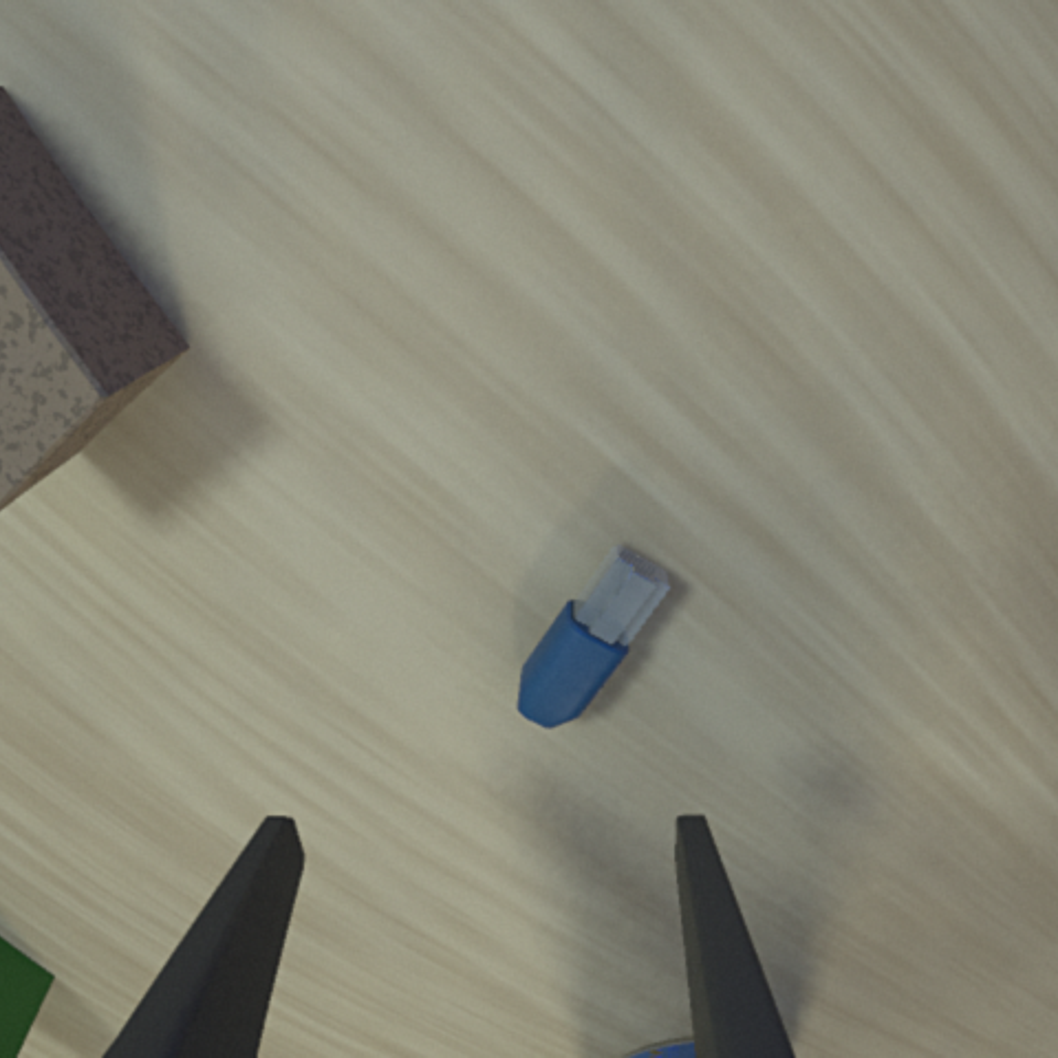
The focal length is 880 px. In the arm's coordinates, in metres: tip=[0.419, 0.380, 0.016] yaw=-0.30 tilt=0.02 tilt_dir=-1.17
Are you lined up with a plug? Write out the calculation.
Plug: at (589, 638)
Going straight down, the gripper lands at: (503, 644)
Error right in the picture ≈ 0.017 m
Error up in the picture ≈ 0.009 m
Picture right, in the arm's axes = (cos(yaw), sin(yaw)) = (cos(-0.30), sin(-0.30)) = (0.955, -0.296)
Picture up, in the arm's axes = (-sin(yaw), cos(yaw)) = (0.296, 0.955)
Move = error right × picture right + error up × picture up = 0.017 × (0.955, -0.296) + 0.009 × (0.296, 0.955) = (0.019, 0.004) m
New position = tip + move = (0.419, 0.380) + (0.019, 0.004) = (0.438, 0.384) m
Length of the move = √(0.019² + 0.004²) = 0.019 m
Lined up (within 0.02 m)? 0.019 < 0.02, so yes
